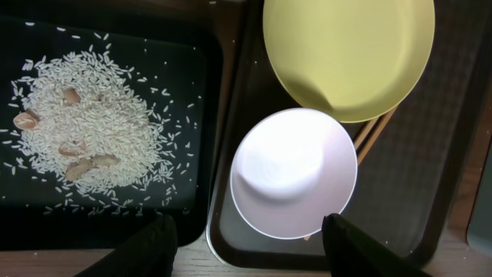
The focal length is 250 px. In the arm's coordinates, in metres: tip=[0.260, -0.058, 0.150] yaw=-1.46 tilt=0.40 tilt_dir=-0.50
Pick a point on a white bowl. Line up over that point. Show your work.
White bowl: at (294, 168)
Going straight down, the gripper lands at: (210, 154)
Gap right in the picture ≈ 0.089 m
Gap up in the picture ≈ -0.019 m
Picture right, in the arm's axes = (cos(yaw), sin(yaw)) = (cos(-1.46), sin(-1.46)) = (0.111, -0.994)
Picture up, in the arm's axes = (-sin(yaw), cos(yaw)) = (0.994, 0.111)
Move = gap right × picture right + gap up × picture up = 0.089 × (0.111, -0.994) + (-0.019) × (0.994, 0.111) = (-0.009, -0.091) m
New position = tip + move = (0.260, -0.058) + (-0.009, -0.091) = (0.251, -0.149) m
Distance to move = √((-0.009)² + (-0.091)²) = 0.091 m
Lined up before the move (within 0.02 m)? 0.091 ≥ 0.02, so no
